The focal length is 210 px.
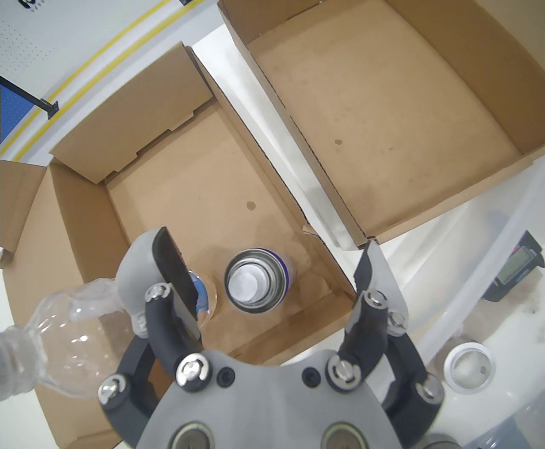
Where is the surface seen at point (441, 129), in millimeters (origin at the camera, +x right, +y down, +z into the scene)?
(187, -113, 208)

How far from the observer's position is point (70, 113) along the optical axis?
4.921ft

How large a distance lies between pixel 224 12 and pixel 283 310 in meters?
0.335

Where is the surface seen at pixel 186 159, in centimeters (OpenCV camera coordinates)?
(-10.7, -9.6, 26.2)

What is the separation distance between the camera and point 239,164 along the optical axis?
0.807 feet

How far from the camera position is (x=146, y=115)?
0.781 ft

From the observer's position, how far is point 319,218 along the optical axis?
224mm

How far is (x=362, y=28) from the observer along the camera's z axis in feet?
0.785

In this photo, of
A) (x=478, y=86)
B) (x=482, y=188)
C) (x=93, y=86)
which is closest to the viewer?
(x=482, y=188)

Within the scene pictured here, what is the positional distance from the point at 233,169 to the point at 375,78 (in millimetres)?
199

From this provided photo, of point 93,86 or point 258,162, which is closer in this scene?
point 258,162

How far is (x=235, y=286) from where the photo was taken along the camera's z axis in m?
0.114

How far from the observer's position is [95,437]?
17.1 cm

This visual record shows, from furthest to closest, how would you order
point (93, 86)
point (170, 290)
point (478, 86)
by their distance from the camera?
point (93, 86) > point (478, 86) > point (170, 290)

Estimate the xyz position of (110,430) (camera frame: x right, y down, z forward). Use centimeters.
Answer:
(-14.8, 18.4, 16.8)

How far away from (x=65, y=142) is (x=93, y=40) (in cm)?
214.7

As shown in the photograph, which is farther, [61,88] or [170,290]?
[61,88]

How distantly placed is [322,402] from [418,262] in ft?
0.656

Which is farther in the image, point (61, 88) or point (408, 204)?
point (61, 88)

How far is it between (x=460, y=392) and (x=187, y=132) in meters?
0.420

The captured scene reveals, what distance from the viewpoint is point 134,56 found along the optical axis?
144.7 centimetres

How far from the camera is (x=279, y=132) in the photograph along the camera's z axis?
0.245m

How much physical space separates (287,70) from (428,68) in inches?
6.55
